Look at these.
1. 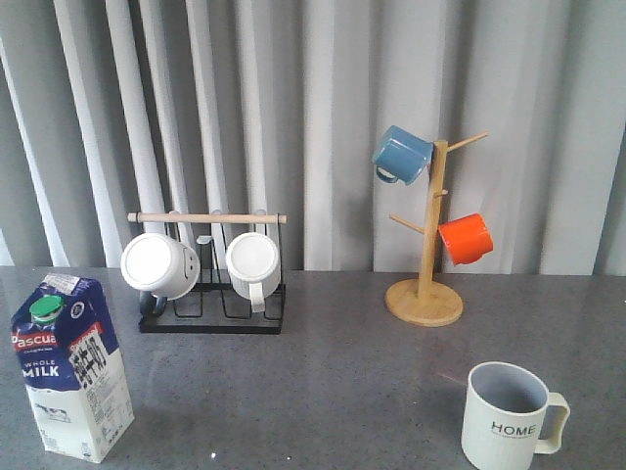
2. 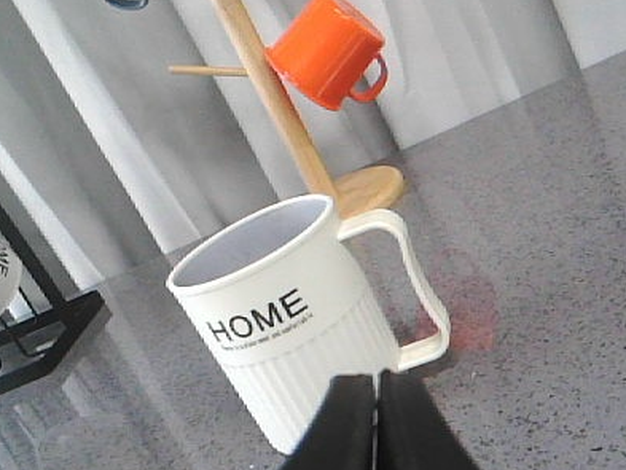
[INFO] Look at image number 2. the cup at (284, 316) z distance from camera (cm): 32.4
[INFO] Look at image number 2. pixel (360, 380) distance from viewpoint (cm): 10.9
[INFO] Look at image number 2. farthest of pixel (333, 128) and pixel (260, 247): pixel (333, 128)
